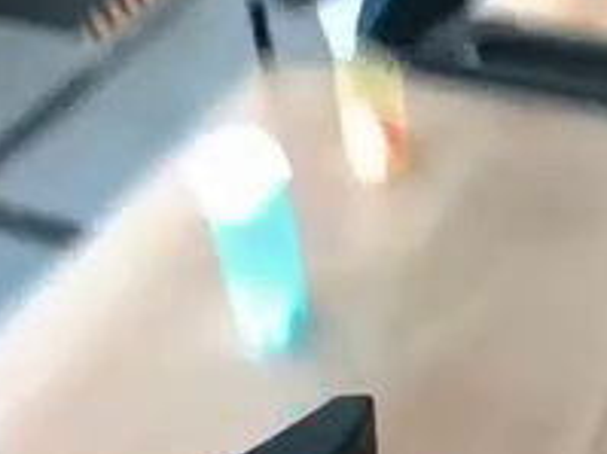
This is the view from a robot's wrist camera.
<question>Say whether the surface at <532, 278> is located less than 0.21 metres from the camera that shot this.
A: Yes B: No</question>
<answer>B</answer>
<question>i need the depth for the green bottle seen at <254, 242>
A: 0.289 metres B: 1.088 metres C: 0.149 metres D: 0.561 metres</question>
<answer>A</answer>
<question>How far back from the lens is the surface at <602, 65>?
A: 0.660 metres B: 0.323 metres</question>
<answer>A</answer>
